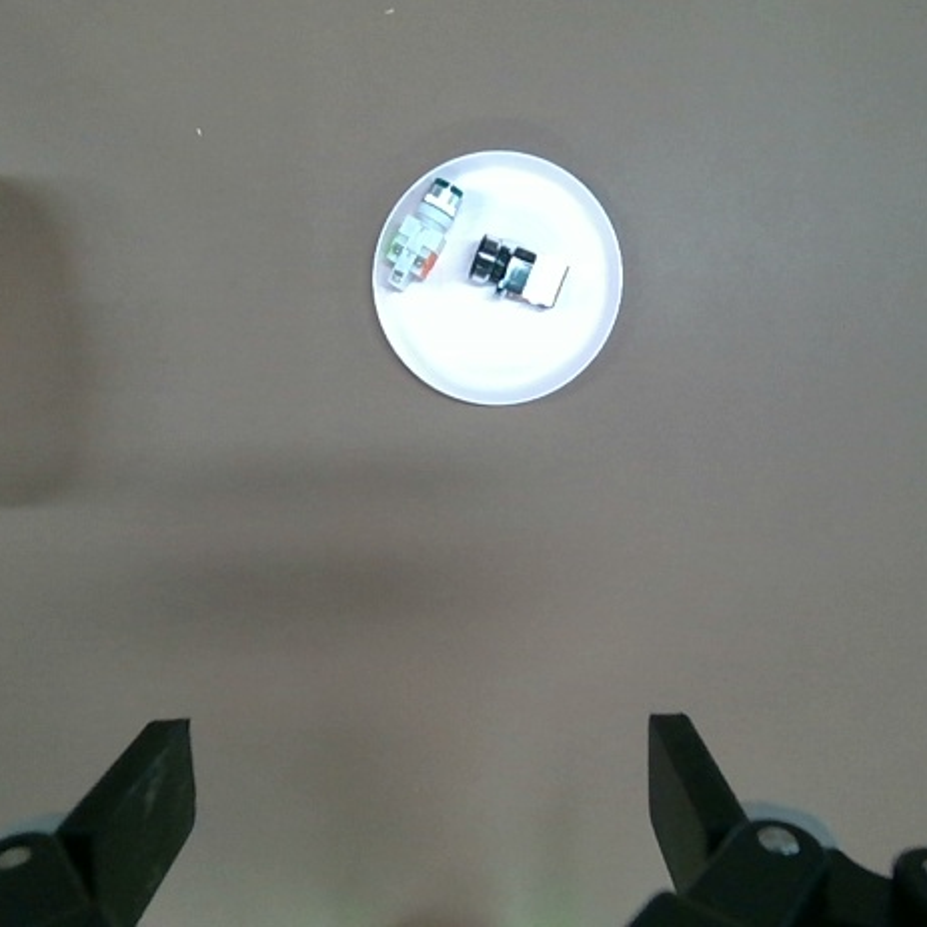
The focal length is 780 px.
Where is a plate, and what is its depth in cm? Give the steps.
Pixel: (487, 347)
Endpoints: (497, 151), (497, 403)
Size in the image = 403 - 151 = 252 px
Actual size: about 18.5 cm
Depth = focal length * actual size / size in the image = 780 * 18.5 / 252 = 57.3 cm
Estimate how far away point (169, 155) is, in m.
0.58
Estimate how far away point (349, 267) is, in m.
0.59
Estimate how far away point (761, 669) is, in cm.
62.6
